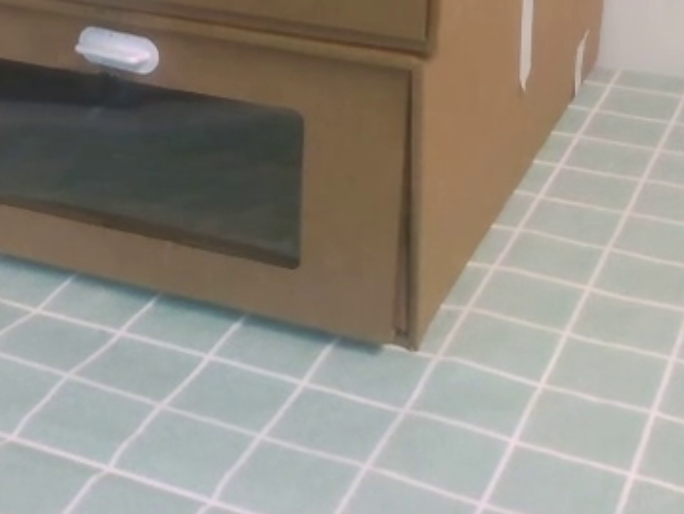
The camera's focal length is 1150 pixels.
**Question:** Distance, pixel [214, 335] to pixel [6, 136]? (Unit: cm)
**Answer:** 14.2 cm.

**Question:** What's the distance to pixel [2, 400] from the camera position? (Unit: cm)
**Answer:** 51.0 cm.

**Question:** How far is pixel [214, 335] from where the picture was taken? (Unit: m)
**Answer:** 0.548 m.

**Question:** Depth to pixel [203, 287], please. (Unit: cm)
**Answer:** 55.8 cm.

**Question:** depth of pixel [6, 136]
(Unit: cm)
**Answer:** 56.5 cm.

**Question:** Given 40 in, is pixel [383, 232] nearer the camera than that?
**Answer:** Yes.

